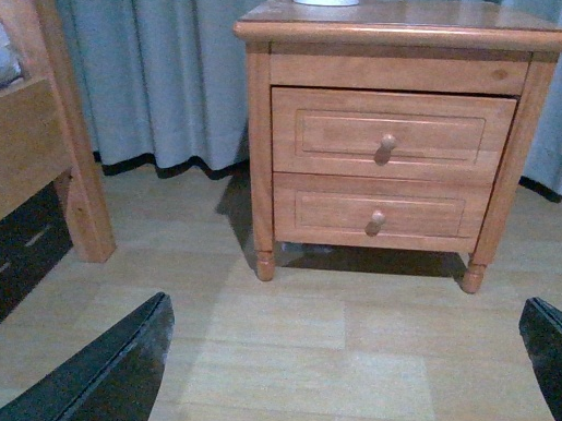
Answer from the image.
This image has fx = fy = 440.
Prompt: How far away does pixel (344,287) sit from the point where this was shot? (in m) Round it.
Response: about 0.86 metres

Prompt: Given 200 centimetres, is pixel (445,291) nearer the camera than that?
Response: yes

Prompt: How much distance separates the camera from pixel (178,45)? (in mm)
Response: about 1043 millimetres

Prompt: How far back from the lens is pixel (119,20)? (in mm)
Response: about 1072 millimetres

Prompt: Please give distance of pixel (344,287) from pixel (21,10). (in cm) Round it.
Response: about 70 centimetres

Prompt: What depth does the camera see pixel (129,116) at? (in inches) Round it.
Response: about 47 inches

